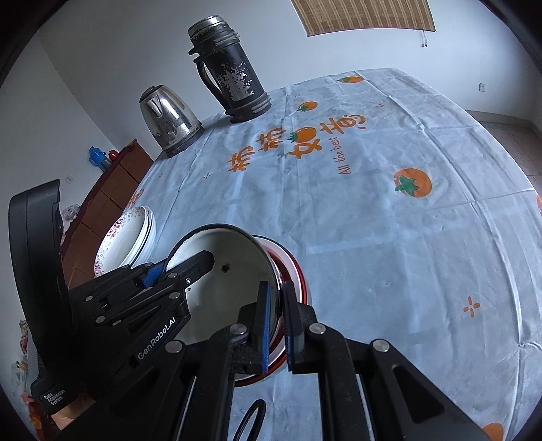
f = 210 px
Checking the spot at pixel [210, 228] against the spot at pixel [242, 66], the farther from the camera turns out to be the spot at pixel [242, 66].
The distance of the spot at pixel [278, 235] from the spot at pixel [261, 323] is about 6.7 inches.
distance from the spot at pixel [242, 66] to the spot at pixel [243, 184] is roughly 13.8 inches
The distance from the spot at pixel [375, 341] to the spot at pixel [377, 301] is 4.5 inches.
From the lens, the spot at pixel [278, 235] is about 9.9 inches away.
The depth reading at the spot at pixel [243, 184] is 13.3 inches.
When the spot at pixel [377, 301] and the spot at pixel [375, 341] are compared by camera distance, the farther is the spot at pixel [377, 301].
